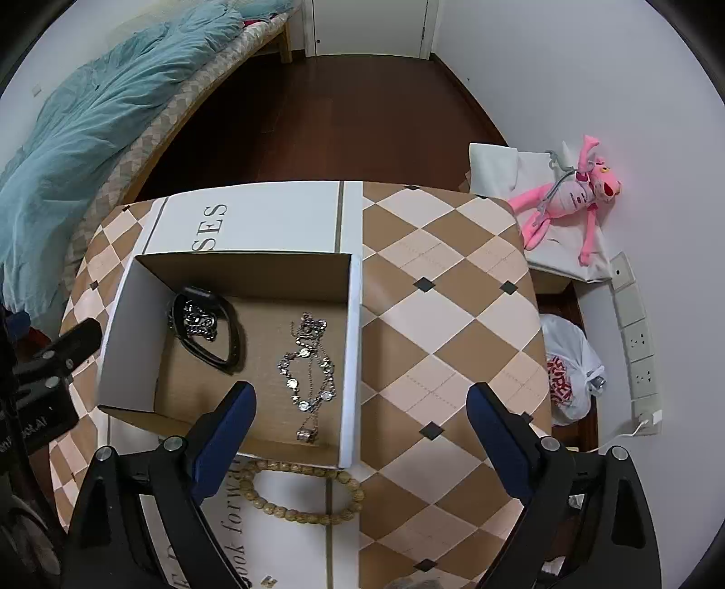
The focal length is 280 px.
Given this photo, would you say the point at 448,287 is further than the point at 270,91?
No

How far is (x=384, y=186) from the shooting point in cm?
28.1

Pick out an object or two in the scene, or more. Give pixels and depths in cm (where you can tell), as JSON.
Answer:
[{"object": "open cardboard box", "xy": [354, 345], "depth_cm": 14.3}, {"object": "silver chain", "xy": [200, 322]}, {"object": "black wristband", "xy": [227, 335], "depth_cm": 21.5}, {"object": "silver disc necklace", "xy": [308, 367]}, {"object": "wooden bead bracelet", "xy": [299, 492]}, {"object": "checkered table", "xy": [453, 290], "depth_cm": 23.6}]

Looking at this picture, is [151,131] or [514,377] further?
[151,131]

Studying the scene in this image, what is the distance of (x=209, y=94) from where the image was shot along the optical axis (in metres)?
0.62

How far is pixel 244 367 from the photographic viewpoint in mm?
206

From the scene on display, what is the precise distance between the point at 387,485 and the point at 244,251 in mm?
192

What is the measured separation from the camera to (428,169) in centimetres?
92.3

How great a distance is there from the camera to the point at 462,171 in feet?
3.06

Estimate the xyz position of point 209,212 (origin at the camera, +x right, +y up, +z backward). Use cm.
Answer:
(-16.8, 10.7, -26.6)

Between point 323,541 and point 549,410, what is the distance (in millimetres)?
220

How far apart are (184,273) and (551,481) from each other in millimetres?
244

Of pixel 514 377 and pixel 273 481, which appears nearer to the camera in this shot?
pixel 273 481

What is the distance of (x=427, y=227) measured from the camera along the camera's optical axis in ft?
0.86

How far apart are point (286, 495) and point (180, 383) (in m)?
0.13

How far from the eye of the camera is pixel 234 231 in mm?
256

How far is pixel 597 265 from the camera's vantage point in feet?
1.70

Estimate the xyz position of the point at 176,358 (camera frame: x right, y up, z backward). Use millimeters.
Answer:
(-162, -44, -205)
